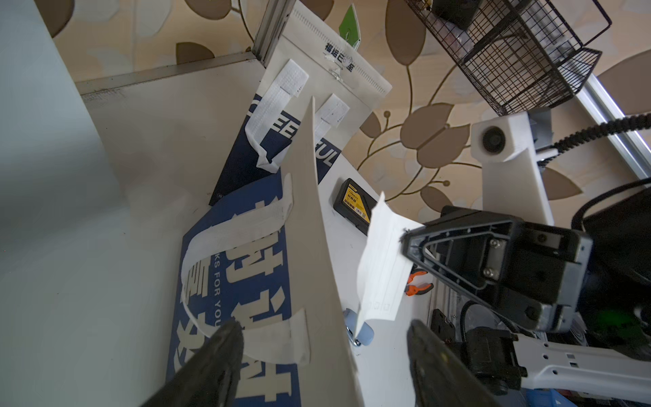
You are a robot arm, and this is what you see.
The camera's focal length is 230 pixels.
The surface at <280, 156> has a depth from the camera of 28.8 cm.
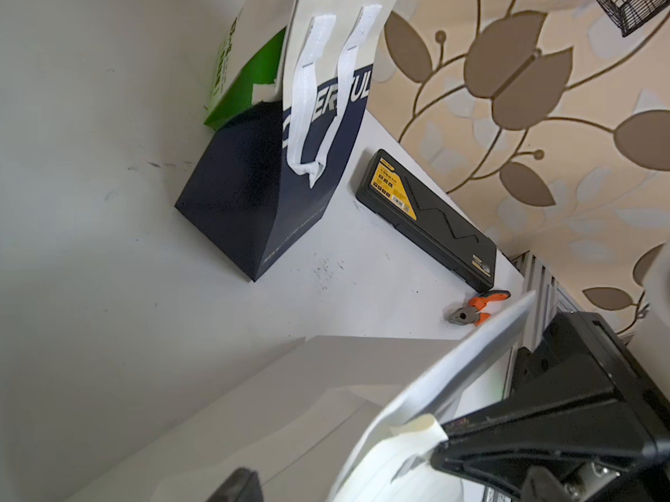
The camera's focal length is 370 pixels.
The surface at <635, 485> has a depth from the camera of 13.1 cm.
